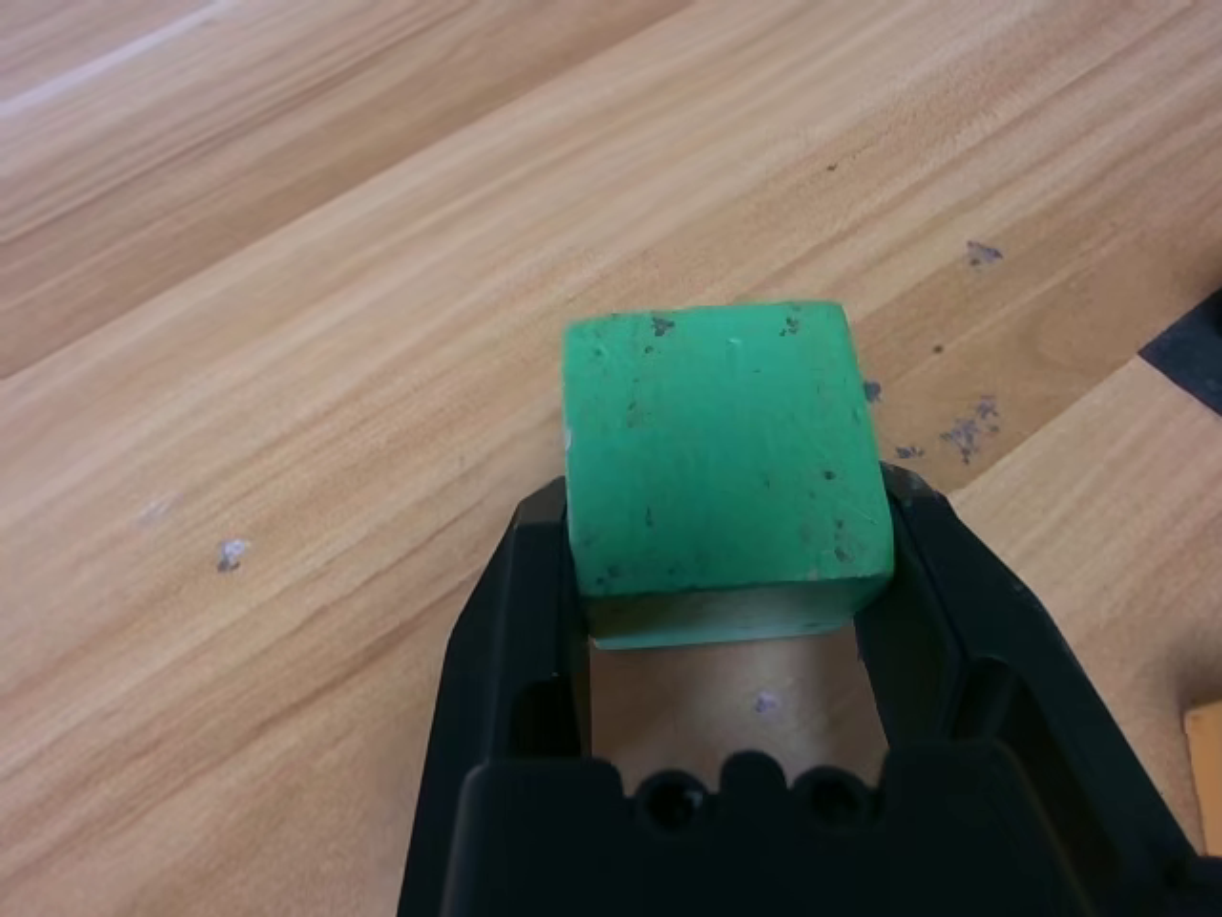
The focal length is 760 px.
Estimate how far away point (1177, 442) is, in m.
0.137
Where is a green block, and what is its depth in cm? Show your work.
Location: (732, 516)
Edge pixels: (567, 486), (877, 461)
Size in the image = √((877 − 567)² + (486 − 461)²) = 311 px
Physical size ≈ 3.9 cm
Distance = focal length × physical size ÷ size in the image = 760 × 3.9 ÷ 311 = 9.5 cm
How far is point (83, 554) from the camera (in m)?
0.143
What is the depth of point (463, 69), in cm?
19.2
